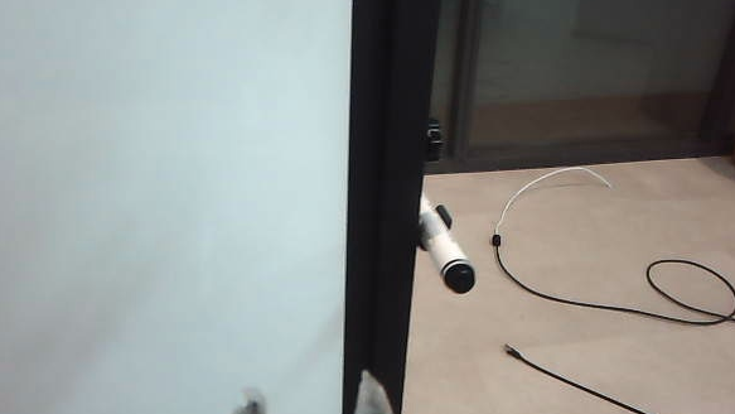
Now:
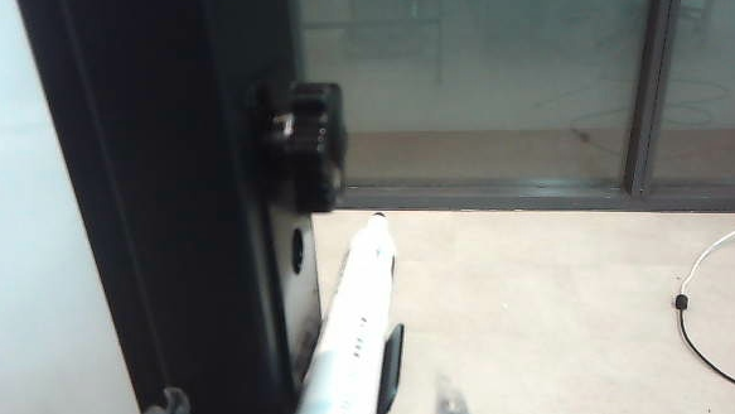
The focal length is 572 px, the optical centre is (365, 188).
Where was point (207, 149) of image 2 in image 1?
[420, 137]
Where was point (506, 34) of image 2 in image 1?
hidden
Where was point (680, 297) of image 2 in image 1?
[495, 236]
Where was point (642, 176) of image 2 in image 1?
[461, 142]
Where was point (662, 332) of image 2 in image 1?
[484, 264]
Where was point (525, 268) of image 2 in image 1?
hidden
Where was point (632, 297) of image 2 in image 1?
[460, 240]
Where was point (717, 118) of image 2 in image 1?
[514, 92]
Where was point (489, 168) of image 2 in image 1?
hidden
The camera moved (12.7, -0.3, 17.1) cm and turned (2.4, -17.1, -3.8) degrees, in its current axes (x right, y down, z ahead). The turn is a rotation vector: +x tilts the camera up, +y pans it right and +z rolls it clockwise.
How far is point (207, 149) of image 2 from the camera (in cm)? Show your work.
Same point in image 1: (420, 137)
Lens distortion: small
Corrected for the turn = (420, 137) rotated by (-2.4, 17.1, 3.8) degrees = (605, 168)
Disparity in x = 605 - 207 = 398 px
Pixels from centre = 605 - 365 = 240 px
Depth = (focal length · move right - pixels from centre · move ahead) / disparity = (572 · 12.7 - 240 · 17.1) / 398 = (7264.4 - 4104) / 398 = 3160.4 / 398 = 7.9 cm
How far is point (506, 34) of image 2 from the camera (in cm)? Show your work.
Same point in image 1: hidden, so can't triangulate
Depth ≈ 161.6 cm
